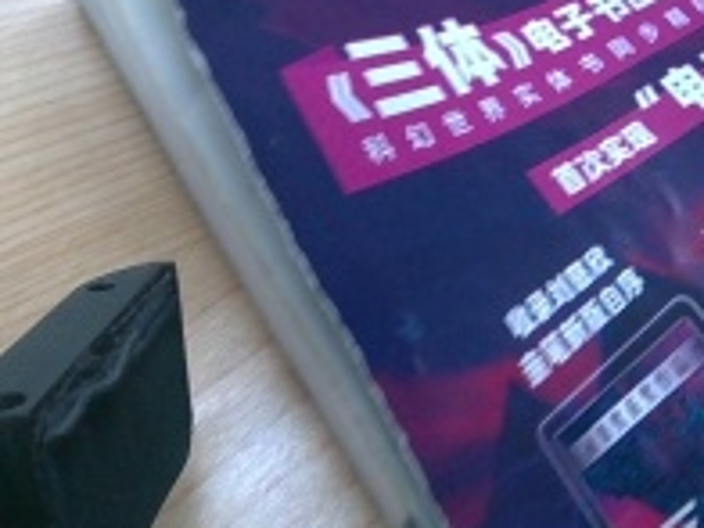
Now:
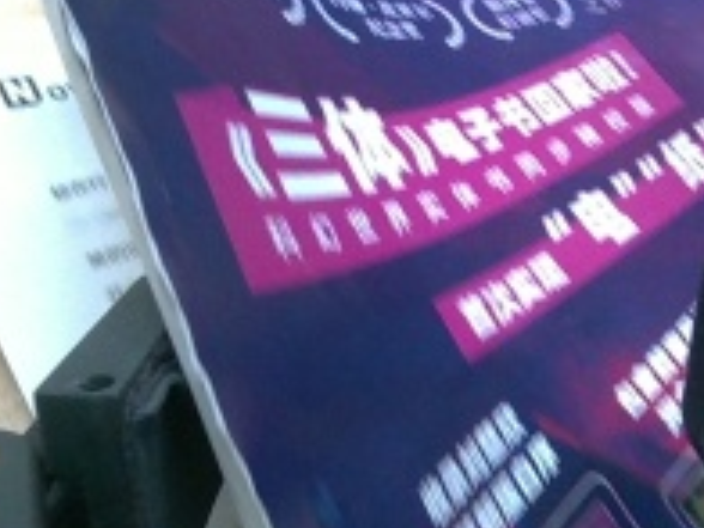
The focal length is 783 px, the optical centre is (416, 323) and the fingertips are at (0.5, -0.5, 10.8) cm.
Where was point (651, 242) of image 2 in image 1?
out of view
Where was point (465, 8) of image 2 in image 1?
out of view
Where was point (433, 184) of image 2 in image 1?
[527, 74]
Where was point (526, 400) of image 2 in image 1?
[614, 241]
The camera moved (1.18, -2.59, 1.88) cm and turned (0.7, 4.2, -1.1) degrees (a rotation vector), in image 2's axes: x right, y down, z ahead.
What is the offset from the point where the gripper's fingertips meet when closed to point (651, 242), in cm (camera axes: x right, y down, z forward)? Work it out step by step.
Match in image 1: out of view, so can't triangulate
Depth by eye ~ 14.6 cm
Right of the camera = (x - centre x) * depth / focal length = (651 - 416) * 14.6 / 783 = 4.4 cm
Down from the camera = (y - centre y) * depth / focal length = (242 - 323) * 14.6 / 783 = -1.5 cm
From the fingertips = (right, down, depth) - fingertips = (4.4, -1.5, 14.6) - (0.5, -0.5, 10.8) = (3.9, -1.0, 3.8) cm
Between the fingers? no
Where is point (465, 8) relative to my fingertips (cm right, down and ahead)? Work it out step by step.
Match in image 1: out of view, so can't triangulate
Depth by eye ~ 16.7 cm
Right of the camera = (x - centre x) * depth / focal length = (465 - 416) * 16.7 / 783 = 1.0 cm
Down from the camera = (y - centre y) * depth / focal length = (8 - 323) * 16.7 / 783 = -6.7 cm
From the fingertips = (right, down, depth) - fingertips = (1.0, -6.7, 16.7) - (0.5, -0.5, 10.8) = (0.5, -6.2, 5.9) cm
Between the fingers? no
